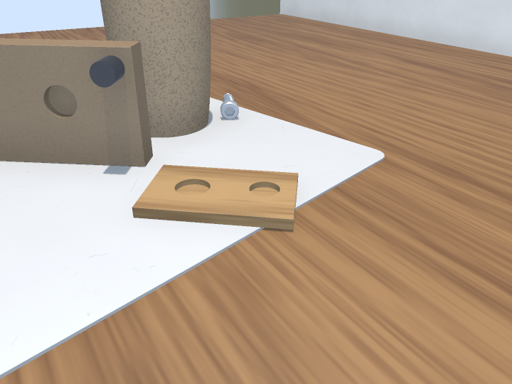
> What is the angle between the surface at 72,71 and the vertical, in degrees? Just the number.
0
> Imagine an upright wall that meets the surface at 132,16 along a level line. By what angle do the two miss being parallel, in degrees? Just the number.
0
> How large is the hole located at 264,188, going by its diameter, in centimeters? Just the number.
2.1
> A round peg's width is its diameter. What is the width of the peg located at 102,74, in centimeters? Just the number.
1.8
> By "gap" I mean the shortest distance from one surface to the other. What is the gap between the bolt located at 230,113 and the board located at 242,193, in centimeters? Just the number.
12.8
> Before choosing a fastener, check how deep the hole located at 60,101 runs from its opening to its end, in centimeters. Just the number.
0.7
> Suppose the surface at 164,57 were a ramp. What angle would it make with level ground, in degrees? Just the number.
88
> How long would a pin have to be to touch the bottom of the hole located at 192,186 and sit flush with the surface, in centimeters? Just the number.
0.4
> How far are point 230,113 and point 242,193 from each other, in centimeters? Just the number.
17.5
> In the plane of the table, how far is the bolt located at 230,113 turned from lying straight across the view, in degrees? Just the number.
84
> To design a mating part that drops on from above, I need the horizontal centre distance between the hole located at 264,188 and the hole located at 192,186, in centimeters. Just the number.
5.0
